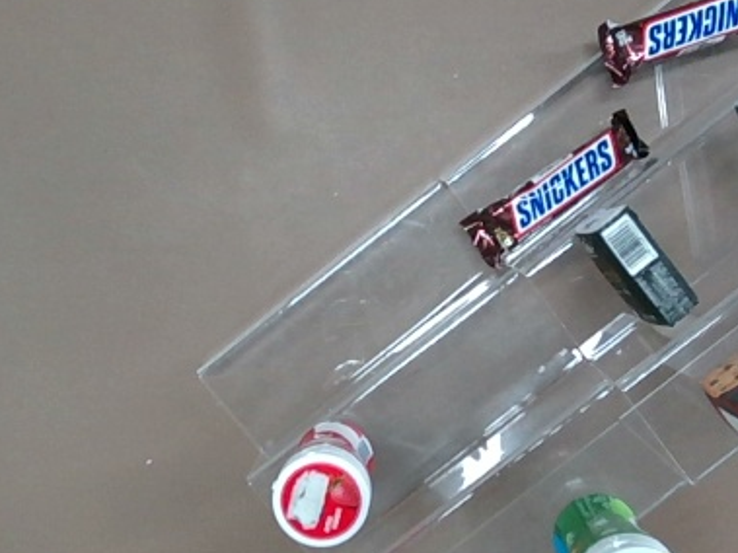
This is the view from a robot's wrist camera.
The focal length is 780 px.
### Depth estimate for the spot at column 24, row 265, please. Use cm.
Somewhere near 59.6 cm.

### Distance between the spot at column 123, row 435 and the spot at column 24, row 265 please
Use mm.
Estimated: 145 mm.

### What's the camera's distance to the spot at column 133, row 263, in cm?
Roughly 59.2 cm.

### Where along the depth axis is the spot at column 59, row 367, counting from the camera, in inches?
I'd say 23.6 in.

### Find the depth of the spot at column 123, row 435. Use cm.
60.0 cm, roughly.

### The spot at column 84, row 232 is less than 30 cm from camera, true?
No.

